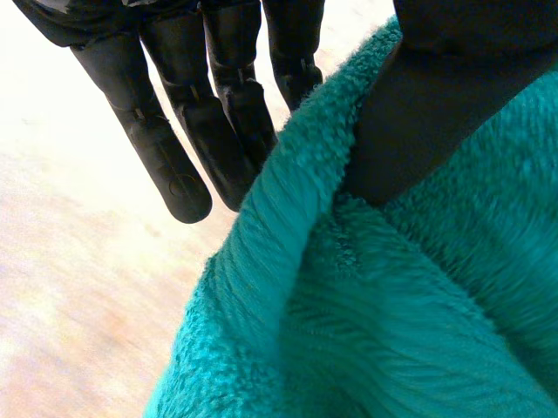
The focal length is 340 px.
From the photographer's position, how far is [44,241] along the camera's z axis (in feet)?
1.625

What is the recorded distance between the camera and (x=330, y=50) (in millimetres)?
653

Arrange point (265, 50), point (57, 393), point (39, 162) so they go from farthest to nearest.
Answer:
point (265, 50), point (39, 162), point (57, 393)

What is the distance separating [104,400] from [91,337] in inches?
3.21

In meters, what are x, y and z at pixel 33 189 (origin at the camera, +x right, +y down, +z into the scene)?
(-0.377, -0.035, 0.519)

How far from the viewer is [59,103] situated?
572 mm

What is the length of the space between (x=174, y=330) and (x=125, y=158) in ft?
0.923

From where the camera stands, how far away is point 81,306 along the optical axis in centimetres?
47.1

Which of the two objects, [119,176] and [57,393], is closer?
[57,393]

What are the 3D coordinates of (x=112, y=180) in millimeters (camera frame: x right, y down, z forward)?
(-261, -49, 534)

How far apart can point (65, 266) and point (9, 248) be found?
87 millimetres

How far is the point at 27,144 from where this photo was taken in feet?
1.779

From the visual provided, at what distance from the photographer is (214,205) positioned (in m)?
0.533

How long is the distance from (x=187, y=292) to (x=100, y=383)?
6.17 inches

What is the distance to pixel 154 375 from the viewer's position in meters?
0.450

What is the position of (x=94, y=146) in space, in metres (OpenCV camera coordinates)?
(-0.300, -0.106, 0.550)

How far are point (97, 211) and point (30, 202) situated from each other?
0.333 ft

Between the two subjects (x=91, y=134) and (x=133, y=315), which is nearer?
(x=133, y=315)

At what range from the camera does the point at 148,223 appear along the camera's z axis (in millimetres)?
516

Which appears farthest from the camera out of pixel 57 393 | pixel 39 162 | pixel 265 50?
pixel 265 50

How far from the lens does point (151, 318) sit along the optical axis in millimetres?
473

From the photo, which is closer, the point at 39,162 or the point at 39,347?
the point at 39,347

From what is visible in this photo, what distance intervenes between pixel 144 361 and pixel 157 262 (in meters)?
0.134
